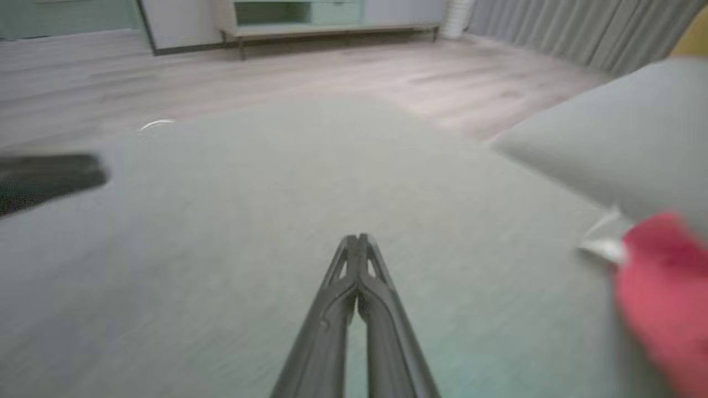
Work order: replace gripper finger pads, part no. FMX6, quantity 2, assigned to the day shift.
Query: How far back from the lens is the cabinet at (298, 16) (m)? Roughly is fine. Answer in JSON.
Result: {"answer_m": 1.91}
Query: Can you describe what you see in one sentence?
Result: My closed gripper fingers point out over a blurry pale grey-green surface, with a red item and a grey cushion-like shape on the right, a dark object on the left, and a wood-look floor with a light green and white cabinet in the background.
Query: How far from point (456, 14) is point (595, 374) (m)? Roughly is fine. Answer in JSON.
Result: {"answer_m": 3.56}
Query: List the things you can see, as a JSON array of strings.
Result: ["gripper fingers", "pale grey-green surface", "dark object", "red item with a whitish end", "grey cushion-like shape", "wood-look floor", "light green and white cabinet on legs", "grey curtain-like folds", "yellow patch"]
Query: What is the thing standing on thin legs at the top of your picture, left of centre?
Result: A light green and white cabinet
Query: What's the as-the-crow-flies distance from the cabinet at (298, 16) to point (97, 233) (m)? Roughly is fine. Answer in JSON.
Result: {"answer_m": 2.26}
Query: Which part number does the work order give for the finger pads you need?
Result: FMX6
